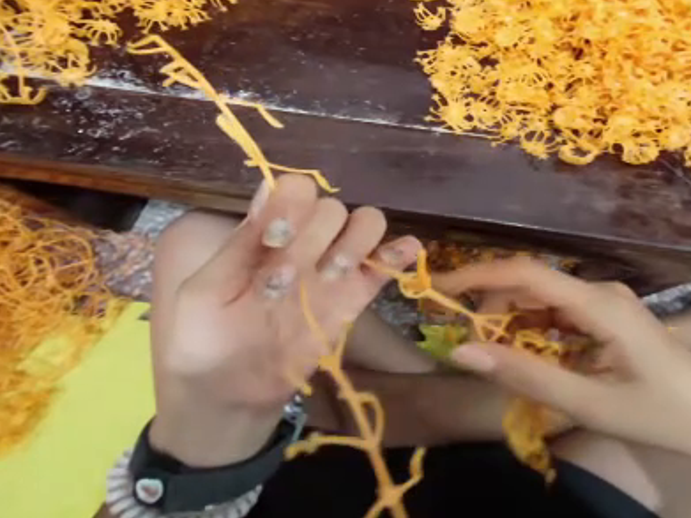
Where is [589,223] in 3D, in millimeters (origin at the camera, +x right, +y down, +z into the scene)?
(140, -23, 310)

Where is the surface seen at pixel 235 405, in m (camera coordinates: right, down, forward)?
(-0.038, 0.068, 0.252)

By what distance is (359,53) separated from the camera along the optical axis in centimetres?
37.2

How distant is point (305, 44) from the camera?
379 mm

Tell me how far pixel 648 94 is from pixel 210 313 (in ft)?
0.907

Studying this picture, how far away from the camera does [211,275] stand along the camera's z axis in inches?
8.42

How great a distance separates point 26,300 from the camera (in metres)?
0.625

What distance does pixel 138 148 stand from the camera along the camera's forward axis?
1.192ft

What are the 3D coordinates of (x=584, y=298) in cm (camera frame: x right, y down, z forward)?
(9.2, 2.1, 21.6)

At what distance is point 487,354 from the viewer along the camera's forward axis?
0.718ft

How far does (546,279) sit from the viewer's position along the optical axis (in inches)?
8.63

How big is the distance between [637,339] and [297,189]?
0.477 feet

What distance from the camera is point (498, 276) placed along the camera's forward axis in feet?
0.738

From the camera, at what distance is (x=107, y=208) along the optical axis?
2.005 feet
